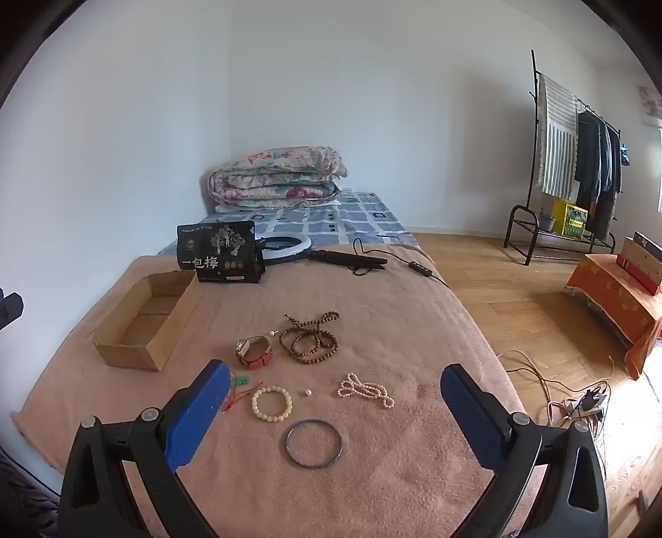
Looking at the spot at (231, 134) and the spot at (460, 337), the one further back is the spot at (231, 134).
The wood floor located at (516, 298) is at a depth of 111 cm.
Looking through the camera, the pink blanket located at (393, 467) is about 24 cm away.
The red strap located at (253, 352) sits 40 cm from the camera.
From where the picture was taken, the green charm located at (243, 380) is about 35 cm away.
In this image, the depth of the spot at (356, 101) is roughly 138 cm.
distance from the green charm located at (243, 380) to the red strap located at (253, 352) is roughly 6 cm
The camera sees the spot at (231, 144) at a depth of 150 cm.
